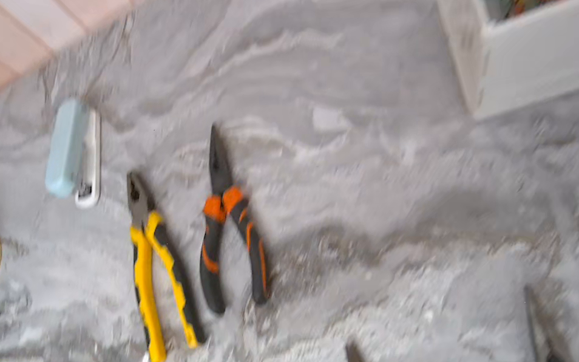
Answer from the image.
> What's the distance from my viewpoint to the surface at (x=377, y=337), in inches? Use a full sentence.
From the lens, the surface at (x=377, y=337) is about 11 inches away.
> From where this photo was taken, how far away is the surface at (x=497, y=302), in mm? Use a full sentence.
The camera sees the surface at (x=497, y=302) at a depth of 274 millimetres.
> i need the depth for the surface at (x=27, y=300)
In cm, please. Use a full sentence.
The surface at (x=27, y=300) appears at a camera distance of 42 centimetres.
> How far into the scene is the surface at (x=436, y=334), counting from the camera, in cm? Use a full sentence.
Seen from the camera, the surface at (x=436, y=334) lies at a depth of 28 centimetres.
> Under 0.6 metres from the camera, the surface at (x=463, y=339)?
Yes
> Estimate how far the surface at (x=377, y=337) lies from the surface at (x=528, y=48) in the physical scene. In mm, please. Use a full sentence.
The vector from the surface at (x=528, y=48) to the surface at (x=377, y=337) has a length of 185 millimetres.
